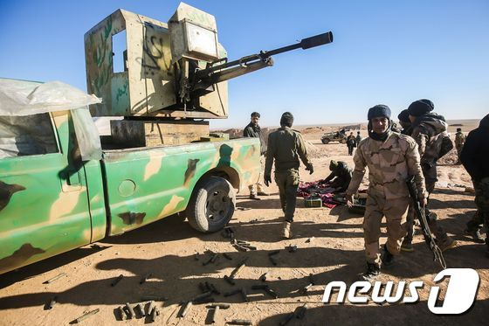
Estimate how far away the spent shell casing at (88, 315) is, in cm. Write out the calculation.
Opposite edges: (74, 322), (99, 308)
Physical span ≈ 27.3 cm
Apparent span = sqrt((99 - 74)^2 + (322 - 308)^2) = 29 px
Focal length ≈ 270 px
Distance = focal length * physical span / apparent span = 270 * 27.3 / 29 = 254.2 cm
